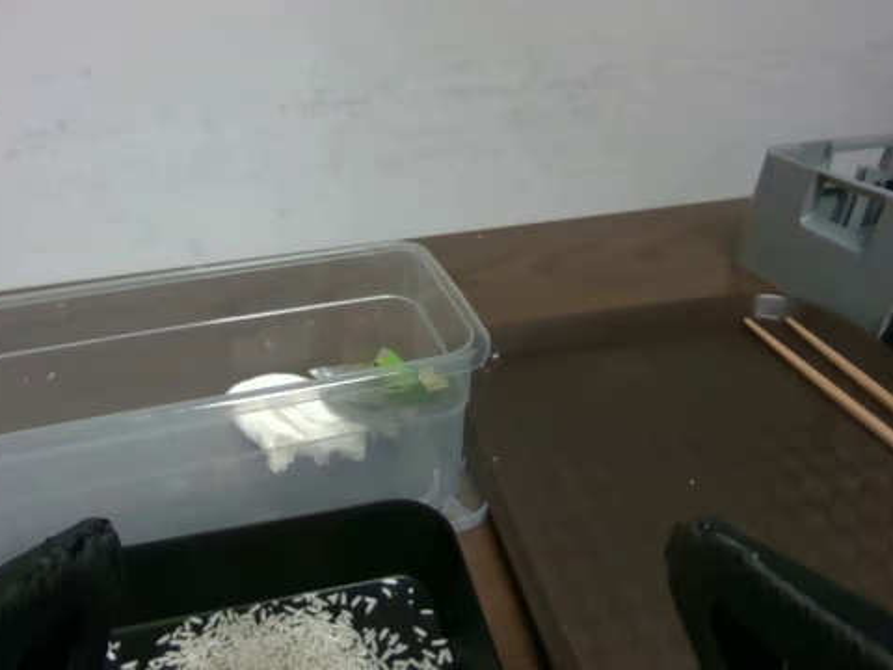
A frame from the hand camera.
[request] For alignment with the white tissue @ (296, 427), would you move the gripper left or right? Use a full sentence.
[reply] In the photo, the white tissue @ (296, 427) is found to the left of the gripper.
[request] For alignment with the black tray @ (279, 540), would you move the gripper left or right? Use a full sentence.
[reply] In the photo, the black tray @ (279, 540) is found to the left of the gripper.
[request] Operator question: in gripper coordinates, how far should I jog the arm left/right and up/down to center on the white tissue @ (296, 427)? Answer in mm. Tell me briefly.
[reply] Move the gripper 41 millimetres left and 76 millimetres down.
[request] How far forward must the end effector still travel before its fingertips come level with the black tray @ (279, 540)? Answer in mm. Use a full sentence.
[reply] The along-axis distance from the fingertips to the black tray @ (279, 540) works out to 124 millimetres.
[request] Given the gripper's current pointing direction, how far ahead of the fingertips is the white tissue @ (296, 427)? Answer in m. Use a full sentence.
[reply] Ignoring sideways offset, the white tissue @ (296, 427) is ahead of the fingertips along the approach axis by 0.144 metres.
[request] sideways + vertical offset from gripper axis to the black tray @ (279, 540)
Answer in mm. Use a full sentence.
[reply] It's 48 millimetres left and 122 millimetres down in the gripper's frame.
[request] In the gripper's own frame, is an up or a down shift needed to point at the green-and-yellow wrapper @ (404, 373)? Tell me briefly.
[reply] Go down.
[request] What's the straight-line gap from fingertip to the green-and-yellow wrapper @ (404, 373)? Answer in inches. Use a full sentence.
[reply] The distance from the fingertips to the green-and-yellow wrapper @ (404, 373) is 6.3 inches.
